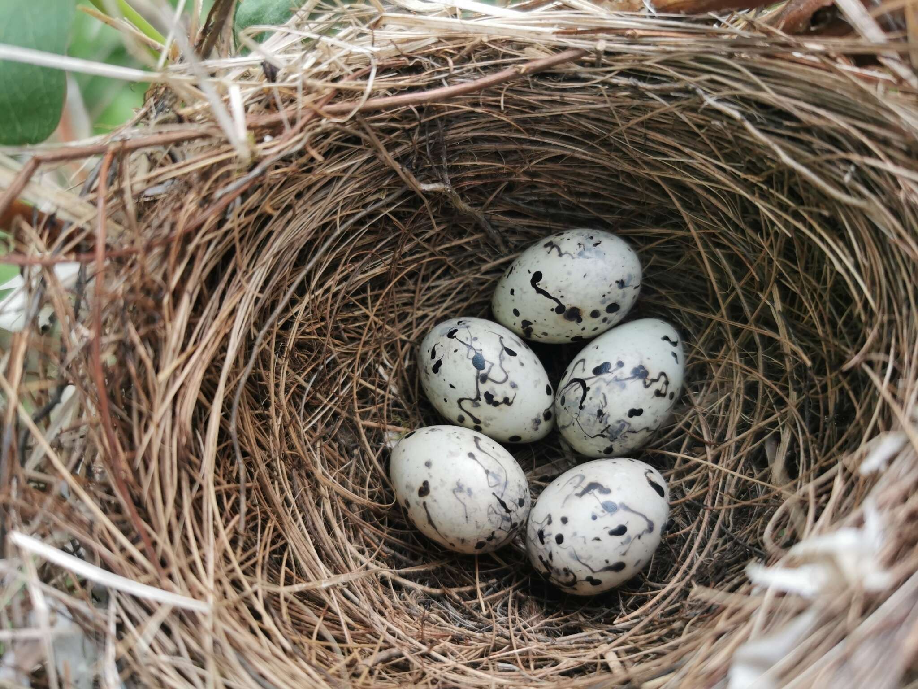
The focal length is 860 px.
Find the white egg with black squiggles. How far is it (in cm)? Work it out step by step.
Position in the image: (598, 524)
Edges: (539, 571), (658, 474)
Span in the image = sqrt((658 - 539)^2 + (571 - 474)^2) = 154 px
Physical span ≈ 1.9 cm
Depth = focal length * physical span / span in the image = 860 * 1.9 / 154 = 10.6 cm
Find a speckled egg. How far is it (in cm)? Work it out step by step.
Position in the image: (568, 287)
Edges: (495, 312), (640, 263)
Span in the image = sqrt((640 - 495)^2 + (312 - 263)^2) = 153 px
Physical span ≈ 2.1 cm
Depth = focal length * physical span / span in the image = 860 * 2.1 / 153 = 11.8 cm
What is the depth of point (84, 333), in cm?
9.1
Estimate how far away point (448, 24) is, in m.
0.103
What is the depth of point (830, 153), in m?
0.100
